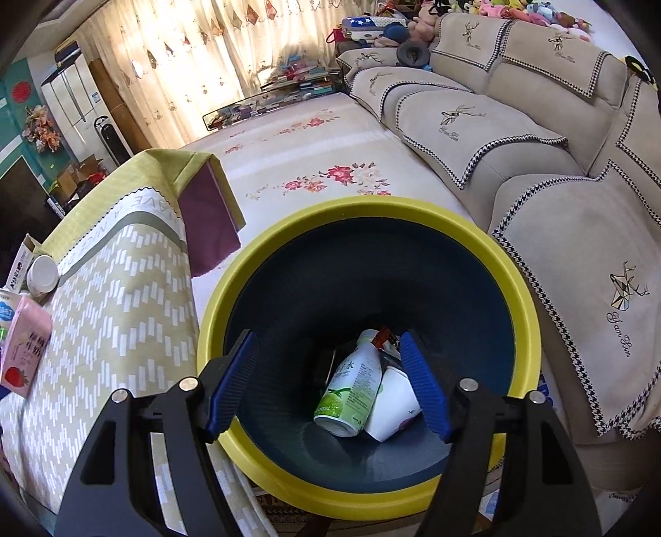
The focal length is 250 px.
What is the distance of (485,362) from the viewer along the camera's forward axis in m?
0.163

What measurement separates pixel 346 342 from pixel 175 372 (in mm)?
230

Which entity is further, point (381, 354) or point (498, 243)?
point (498, 243)

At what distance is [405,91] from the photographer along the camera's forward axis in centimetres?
95.8

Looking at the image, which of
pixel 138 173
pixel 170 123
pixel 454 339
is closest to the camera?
pixel 454 339

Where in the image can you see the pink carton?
(23,351)

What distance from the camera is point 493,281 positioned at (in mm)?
159

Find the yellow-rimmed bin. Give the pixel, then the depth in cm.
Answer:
(517, 289), 13.7 cm

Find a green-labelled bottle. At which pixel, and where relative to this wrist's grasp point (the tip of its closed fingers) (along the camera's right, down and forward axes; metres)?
(351, 388), offset (0.027, 0.102, 0.143)

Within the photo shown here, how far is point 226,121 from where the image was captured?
1914mm

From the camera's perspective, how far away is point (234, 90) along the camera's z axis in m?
1.976

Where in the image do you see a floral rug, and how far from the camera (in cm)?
(322, 165), 112.0 cm

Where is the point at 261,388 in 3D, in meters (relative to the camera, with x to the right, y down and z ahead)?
(-0.059, 0.105, 0.203)

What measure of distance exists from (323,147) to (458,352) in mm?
1268

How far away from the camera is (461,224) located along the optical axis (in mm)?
176

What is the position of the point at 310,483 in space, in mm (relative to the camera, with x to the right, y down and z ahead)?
(-10, 123, 108)

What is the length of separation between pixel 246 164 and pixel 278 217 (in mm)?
600

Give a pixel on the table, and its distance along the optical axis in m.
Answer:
(116, 289), 0.145 m

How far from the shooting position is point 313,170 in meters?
1.110

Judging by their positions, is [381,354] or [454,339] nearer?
[454,339]

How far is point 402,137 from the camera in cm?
103.2

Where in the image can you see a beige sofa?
[517, 145]

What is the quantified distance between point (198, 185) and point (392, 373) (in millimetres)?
426
